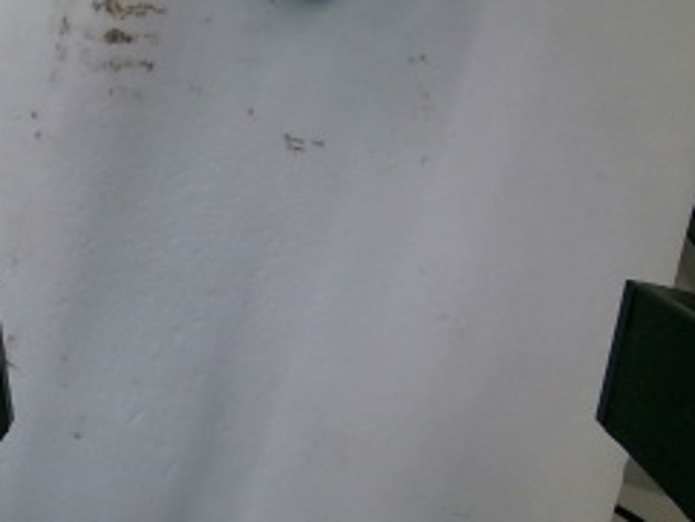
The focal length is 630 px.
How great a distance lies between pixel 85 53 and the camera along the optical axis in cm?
23.5

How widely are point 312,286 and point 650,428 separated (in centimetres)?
16.5

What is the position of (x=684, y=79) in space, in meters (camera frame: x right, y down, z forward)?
(0.132, -0.072, 0.276)

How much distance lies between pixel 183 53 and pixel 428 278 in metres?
0.131

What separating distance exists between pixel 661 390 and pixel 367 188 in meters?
0.171

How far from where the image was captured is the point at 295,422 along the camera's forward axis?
0.817ft

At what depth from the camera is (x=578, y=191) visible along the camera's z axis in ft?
0.882

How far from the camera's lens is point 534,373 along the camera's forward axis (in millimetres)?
266

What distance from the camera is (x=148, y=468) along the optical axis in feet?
0.784

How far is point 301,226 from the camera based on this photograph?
0.819ft

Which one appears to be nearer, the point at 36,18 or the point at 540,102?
the point at 36,18

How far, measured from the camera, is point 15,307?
23.0 centimetres

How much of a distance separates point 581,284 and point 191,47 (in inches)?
7.15

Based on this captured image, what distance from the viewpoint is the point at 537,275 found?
10.47 inches

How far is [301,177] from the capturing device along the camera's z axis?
9.82 inches

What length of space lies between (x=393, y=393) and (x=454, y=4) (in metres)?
0.156

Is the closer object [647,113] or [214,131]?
[214,131]

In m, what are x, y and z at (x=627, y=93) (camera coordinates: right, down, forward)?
(0.109, -0.066, 0.272)

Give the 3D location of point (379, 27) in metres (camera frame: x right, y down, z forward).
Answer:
(0.011, -0.092, 0.255)

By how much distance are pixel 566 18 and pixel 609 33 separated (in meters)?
0.018
